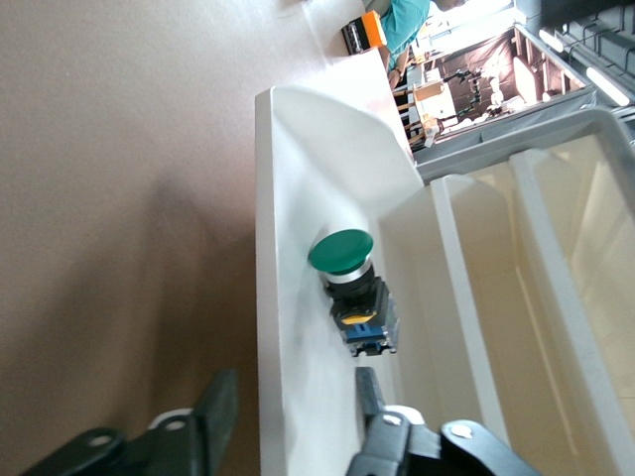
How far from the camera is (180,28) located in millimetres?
304

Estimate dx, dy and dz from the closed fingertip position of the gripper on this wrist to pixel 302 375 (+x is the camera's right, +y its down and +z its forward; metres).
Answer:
(0.001, 0.004, 0.027)

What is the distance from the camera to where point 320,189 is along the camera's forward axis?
27.4 centimetres

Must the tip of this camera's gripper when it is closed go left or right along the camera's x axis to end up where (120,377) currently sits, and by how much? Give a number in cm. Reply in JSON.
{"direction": "left", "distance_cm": 8.9}

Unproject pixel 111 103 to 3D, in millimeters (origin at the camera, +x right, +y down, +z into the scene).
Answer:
(-123, -82, 224)

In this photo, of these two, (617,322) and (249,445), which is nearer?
(249,445)

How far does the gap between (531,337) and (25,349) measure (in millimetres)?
575

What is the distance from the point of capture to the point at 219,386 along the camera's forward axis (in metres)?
0.14

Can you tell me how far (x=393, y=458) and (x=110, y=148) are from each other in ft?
0.70

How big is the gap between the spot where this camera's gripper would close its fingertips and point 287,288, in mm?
54

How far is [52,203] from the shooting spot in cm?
17.9

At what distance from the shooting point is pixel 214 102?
0.32 metres

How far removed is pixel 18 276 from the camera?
15.8 centimetres

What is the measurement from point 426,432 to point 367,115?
0.19 m

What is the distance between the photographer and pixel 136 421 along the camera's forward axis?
0.19 m

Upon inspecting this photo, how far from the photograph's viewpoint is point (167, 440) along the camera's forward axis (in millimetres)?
107

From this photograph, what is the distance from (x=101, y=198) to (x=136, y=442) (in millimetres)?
136

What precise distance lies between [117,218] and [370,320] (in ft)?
0.50

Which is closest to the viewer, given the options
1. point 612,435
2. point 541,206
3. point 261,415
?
point 261,415

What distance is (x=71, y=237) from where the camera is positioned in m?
0.18

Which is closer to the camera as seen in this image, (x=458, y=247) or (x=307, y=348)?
(x=307, y=348)

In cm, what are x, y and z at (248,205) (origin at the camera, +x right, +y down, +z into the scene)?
(-6.2, -3.2, 33.4)

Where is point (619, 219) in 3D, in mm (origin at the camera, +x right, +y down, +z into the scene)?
(237, -18, 302)

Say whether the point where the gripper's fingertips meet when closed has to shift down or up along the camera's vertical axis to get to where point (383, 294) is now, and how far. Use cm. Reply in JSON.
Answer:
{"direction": "up", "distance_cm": 3.0}

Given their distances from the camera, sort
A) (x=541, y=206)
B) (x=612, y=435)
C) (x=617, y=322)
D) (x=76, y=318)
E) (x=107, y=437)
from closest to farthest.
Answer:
(x=107, y=437) < (x=76, y=318) < (x=612, y=435) < (x=541, y=206) < (x=617, y=322)

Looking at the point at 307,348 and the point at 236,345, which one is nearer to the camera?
the point at 307,348

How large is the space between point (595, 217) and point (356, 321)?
10.09 inches
